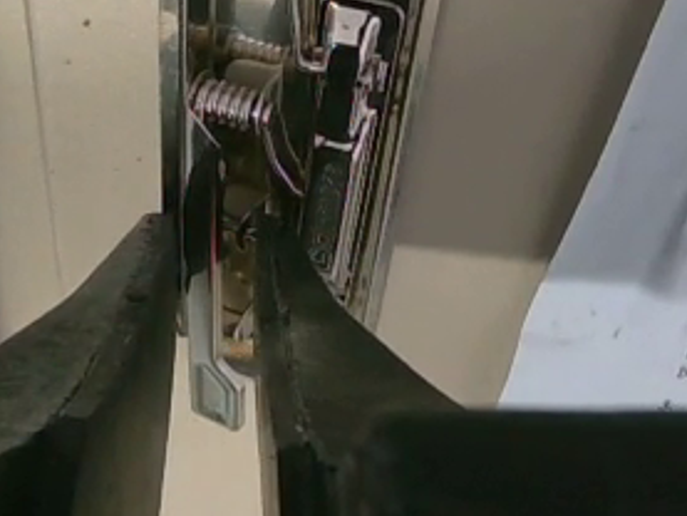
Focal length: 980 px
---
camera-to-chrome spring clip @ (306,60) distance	12.7cm
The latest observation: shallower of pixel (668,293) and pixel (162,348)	pixel (162,348)
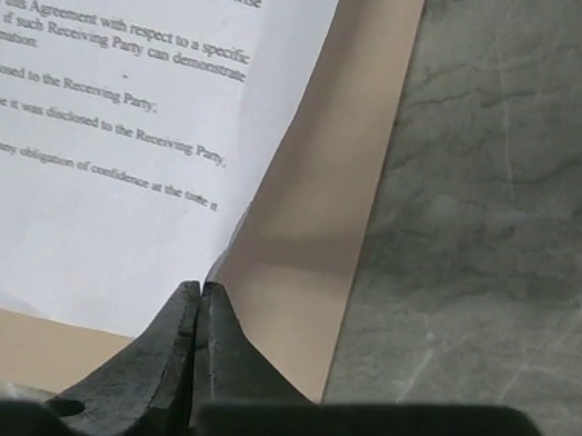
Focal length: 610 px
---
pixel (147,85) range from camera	14.6cm
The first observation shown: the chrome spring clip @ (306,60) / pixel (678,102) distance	4.8cm
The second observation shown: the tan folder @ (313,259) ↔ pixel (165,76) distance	6.1cm
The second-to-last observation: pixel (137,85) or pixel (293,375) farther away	pixel (137,85)
